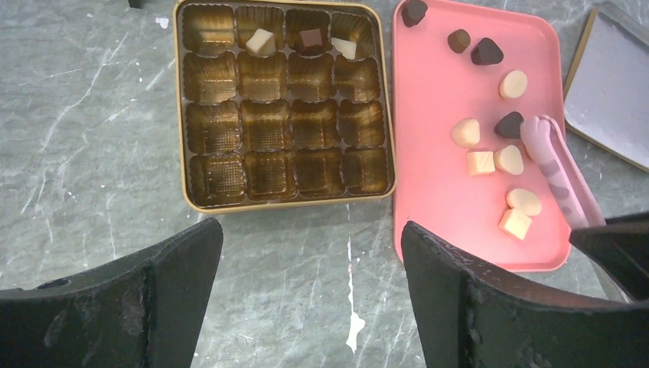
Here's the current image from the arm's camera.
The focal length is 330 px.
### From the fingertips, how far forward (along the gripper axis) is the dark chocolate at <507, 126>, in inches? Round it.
8 inches

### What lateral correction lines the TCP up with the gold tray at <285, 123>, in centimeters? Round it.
left 3 centimeters

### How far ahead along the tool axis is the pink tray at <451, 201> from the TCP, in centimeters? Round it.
14 centimeters

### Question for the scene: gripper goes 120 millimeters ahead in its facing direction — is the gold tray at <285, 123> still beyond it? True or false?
true

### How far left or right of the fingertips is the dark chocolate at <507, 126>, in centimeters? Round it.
right 21 centimeters

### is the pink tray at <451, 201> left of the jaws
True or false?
false

